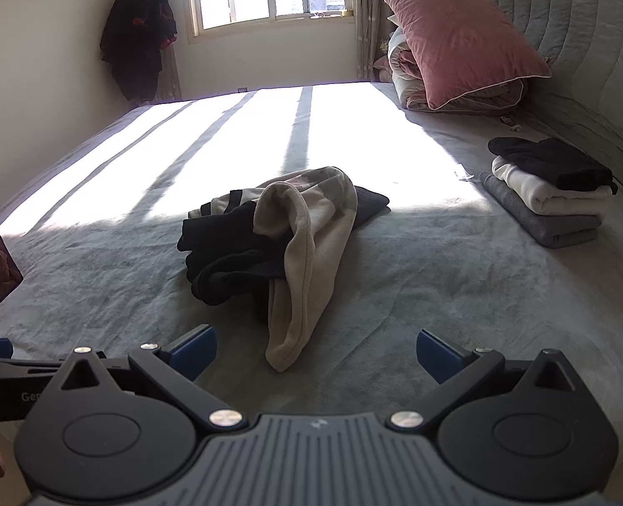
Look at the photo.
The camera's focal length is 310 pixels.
which of the surface at 404,221 and the surface at 116,25 does the camera see from farther away
the surface at 116,25

Please tell me the depth of the surface at 218,81 as seen from the camera.
roughly 90.1 in

What's the depth to the surface at 157,276?
roughly 14.2 in

For the log: distance between the surface at 67,156 and the surface at 116,25?
roughly 59.0 in

Tell me whether the surface at 297,103 is closer to the camera than the surface at 350,62.
yes

The surface at 67,156 is how far from the camera?
roughly 39.9 in

